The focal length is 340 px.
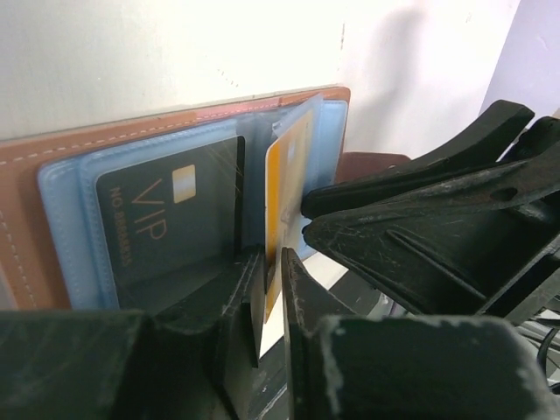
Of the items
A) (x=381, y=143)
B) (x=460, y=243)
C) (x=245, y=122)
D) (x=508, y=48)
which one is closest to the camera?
(x=245, y=122)

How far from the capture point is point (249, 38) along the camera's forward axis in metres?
0.116

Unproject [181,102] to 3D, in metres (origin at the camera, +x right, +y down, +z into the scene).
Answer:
(-0.031, -0.033, 0.104)

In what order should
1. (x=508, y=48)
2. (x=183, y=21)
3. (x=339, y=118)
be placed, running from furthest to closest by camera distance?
(x=508, y=48) → (x=339, y=118) → (x=183, y=21)

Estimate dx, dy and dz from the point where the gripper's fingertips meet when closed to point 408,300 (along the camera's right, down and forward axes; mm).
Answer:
(61, 24, 4)

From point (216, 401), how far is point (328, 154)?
0.137 meters

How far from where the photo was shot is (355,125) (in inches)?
8.12

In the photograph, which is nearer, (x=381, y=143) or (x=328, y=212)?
(x=328, y=212)

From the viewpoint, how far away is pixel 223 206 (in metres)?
0.128

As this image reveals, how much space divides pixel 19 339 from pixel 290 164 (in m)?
0.120

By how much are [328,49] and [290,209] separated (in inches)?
2.93

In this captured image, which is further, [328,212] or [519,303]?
[328,212]

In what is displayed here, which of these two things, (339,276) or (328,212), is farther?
(339,276)

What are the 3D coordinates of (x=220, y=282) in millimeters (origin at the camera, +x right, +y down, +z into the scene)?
(-18, 20, 99)

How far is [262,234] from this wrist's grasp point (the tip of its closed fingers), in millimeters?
8

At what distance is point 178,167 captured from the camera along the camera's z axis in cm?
10.7

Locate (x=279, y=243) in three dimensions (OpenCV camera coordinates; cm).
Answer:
(-0.1, 1.5, 15.5)

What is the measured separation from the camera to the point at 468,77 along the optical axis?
1.335 ft

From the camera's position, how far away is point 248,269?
0.109 metres

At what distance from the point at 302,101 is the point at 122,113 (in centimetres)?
8.1

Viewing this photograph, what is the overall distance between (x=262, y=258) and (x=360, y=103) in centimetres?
12.2

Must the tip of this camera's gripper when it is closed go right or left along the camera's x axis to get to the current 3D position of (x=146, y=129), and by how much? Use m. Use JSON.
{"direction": "left", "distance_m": 0.035}

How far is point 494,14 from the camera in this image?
393mm

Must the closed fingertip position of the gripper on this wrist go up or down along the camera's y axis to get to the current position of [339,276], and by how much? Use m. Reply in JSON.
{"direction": "down", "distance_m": 0.040}

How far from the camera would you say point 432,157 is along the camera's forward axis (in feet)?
0.572

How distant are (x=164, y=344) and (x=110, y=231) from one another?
67 mm

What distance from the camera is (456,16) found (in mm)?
284
